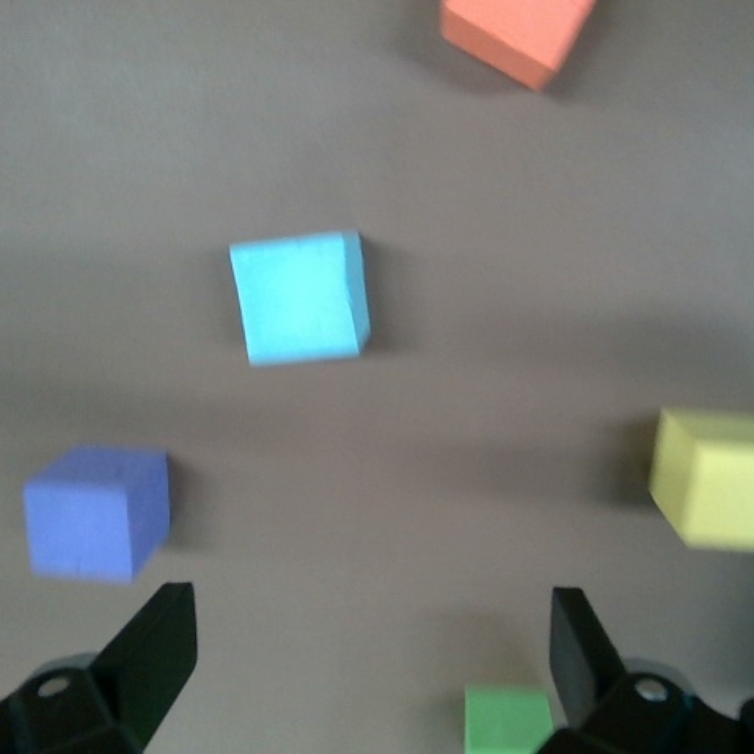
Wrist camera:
- Forward gap along the approach axis between gripper tips and the orange foam cube, in centimeters?
- 14.9 centimeters.
- Tell me which way, left or right, the TCP should go for the orange foam cube.
- Right.
